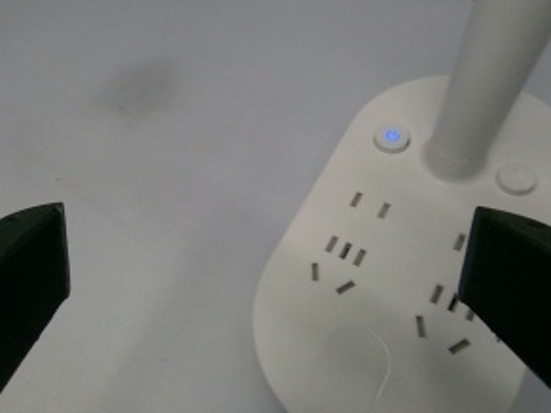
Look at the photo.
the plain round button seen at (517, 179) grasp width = 0.5 inches.
